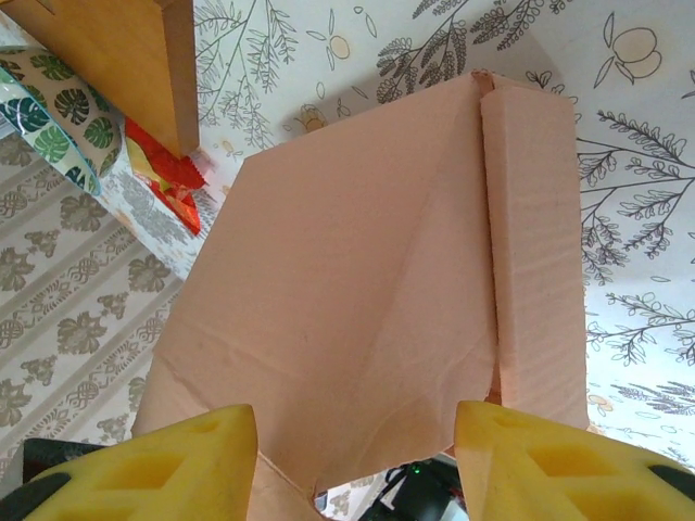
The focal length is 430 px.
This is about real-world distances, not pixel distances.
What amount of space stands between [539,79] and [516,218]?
0.174ft

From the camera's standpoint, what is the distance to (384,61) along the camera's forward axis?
15.6 centimetres

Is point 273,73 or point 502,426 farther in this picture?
point 273,73

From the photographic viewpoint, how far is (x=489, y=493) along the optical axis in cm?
7.3

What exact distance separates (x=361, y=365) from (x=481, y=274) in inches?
1.51

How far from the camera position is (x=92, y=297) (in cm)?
67.7

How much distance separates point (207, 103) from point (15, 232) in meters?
0.58

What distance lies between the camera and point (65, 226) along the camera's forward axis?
674mm

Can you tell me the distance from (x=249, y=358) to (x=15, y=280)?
0.70m

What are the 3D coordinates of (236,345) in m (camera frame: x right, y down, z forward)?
(-0.036, 0.027, 0.132)

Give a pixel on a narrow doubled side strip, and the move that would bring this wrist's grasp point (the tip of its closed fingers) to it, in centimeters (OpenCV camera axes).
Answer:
[527, 250], offset (4.4, -3.8, 1.4)

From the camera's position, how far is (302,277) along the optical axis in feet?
0.39

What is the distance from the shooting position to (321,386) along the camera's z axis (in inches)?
3.73

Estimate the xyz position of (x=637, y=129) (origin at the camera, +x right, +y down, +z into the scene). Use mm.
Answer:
(83, -38, 121)

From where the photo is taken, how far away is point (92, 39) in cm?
24.0

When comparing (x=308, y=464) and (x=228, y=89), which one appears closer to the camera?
(x=308, y=464)

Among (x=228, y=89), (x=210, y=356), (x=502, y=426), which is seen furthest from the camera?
(x=228, y=89)

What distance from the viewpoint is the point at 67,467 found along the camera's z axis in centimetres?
6.5
